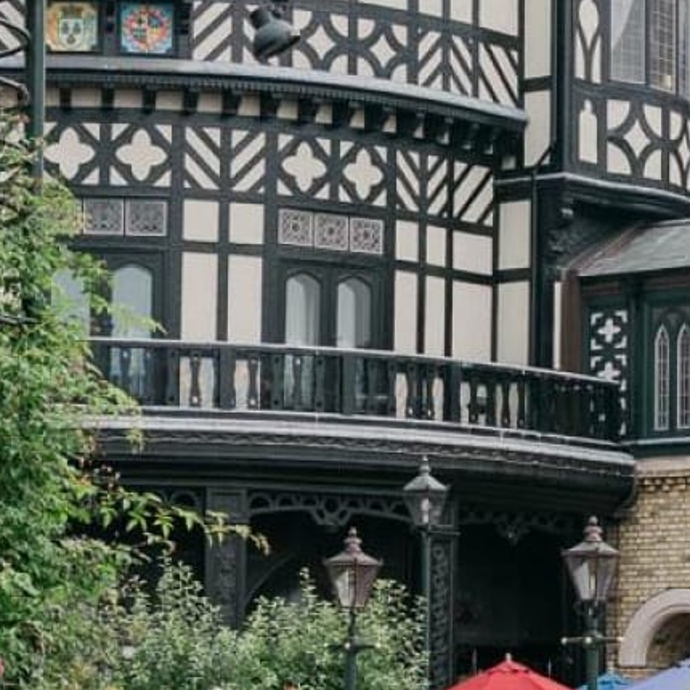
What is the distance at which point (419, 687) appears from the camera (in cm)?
3177

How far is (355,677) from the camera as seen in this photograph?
27.4m

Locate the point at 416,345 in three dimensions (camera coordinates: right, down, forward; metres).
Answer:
(0.76, 0.01, 37.96)

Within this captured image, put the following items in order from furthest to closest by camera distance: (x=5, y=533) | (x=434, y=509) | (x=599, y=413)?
(x=599, y=413)
(x=434, y=509)
(x=5, y=533)

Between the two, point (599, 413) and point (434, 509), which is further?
point (599, 413)

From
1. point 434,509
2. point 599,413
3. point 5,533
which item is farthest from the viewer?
point 599,413

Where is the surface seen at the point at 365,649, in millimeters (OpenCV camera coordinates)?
(168, 2551, 29919)

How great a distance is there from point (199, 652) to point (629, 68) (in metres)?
12.5

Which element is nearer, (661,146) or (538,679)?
(538,679)

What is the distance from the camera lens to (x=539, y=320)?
38.8 meters

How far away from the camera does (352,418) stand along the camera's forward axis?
35.9 m

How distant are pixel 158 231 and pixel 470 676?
5.92 m

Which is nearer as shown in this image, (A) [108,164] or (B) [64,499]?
(B) [64,499]

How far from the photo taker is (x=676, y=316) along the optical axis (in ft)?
127

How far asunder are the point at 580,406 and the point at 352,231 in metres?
3.19

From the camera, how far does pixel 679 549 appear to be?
3845cm

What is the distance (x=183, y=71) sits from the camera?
3636 cm

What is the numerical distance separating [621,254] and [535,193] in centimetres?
117

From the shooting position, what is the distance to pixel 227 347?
35577 millimetres

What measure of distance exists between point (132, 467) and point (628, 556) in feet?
20.8

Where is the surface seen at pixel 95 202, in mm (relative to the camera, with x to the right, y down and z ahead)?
(-2571, -1463, 36711)

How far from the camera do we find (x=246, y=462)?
116ft

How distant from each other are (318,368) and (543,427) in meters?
3.09
